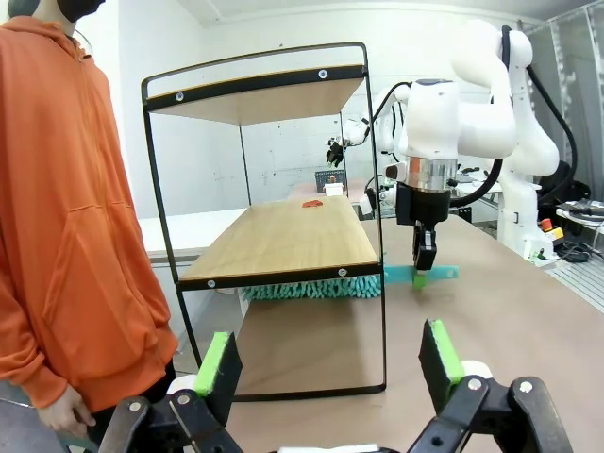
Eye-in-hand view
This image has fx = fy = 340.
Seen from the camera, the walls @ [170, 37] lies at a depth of 2354 mm.
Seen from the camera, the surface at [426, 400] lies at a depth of 329 mm.
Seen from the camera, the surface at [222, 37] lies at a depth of 3159 mm.
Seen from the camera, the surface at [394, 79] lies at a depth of 3279 mm.
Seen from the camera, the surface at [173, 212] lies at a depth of 2342 mm.
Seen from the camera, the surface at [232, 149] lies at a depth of 3490 mm.
